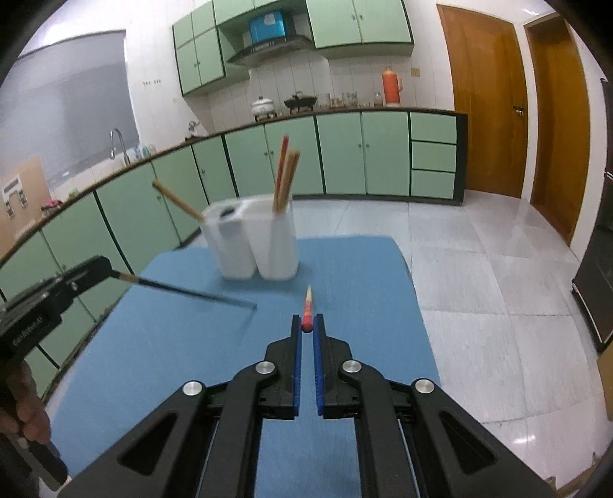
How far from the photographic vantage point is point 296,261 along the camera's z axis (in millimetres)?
391

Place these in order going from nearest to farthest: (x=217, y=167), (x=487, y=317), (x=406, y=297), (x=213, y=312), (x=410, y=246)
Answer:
(x=406, y=297) → (x=213, y=312) → (x=487, y=317) → (x=410, y=246) → (x=217, y=167)

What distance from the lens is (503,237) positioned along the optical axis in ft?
3.987

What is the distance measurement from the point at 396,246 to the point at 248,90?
2.679 m

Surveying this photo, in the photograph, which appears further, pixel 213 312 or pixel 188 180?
pixel 188 180

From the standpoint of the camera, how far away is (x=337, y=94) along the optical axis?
1899 mm

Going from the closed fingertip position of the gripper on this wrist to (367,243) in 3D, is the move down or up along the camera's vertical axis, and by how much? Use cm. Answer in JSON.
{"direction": "up", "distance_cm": 7.0}

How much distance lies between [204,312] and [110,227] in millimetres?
1341

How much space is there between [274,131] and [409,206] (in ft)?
4.300

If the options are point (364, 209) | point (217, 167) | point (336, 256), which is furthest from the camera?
point (217, 167)

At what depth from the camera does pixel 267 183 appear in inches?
85.15

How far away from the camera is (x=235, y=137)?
195.7cm

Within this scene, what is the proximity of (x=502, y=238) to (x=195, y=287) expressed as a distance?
5.846 ft

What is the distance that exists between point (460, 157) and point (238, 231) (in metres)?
1.842

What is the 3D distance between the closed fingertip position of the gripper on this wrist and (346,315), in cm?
19.1

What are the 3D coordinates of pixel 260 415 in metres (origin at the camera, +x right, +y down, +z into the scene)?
(-0.015, 0.051, 0.065)

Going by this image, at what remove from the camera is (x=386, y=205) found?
180.5 cm

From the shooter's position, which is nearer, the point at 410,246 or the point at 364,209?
the point at 410,246

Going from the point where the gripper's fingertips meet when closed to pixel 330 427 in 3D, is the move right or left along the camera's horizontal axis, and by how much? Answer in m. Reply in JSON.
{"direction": "right", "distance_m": 0.022}

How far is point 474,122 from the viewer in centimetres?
155.5

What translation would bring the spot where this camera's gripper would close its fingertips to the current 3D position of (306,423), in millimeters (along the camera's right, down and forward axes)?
(-1, 127, 66)

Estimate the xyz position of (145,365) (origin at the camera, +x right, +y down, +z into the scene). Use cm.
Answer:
(-24.3, 15.7, 26.7)

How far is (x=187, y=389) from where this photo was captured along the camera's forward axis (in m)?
0.062

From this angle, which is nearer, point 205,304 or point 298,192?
point 205,304

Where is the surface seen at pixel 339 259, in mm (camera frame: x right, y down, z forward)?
(59, -3, 418)

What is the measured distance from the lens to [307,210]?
1.916m

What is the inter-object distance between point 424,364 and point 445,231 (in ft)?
4.695
